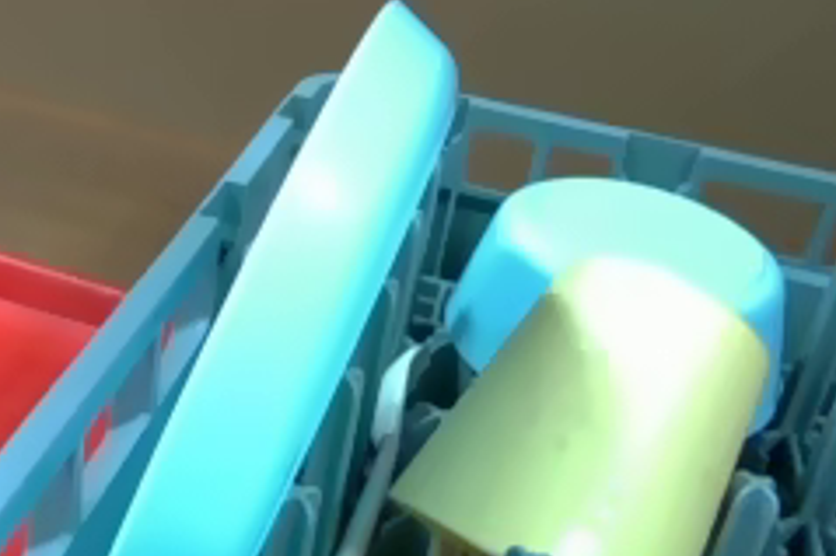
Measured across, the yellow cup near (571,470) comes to 6.1cm.
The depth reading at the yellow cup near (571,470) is 26.0cm.
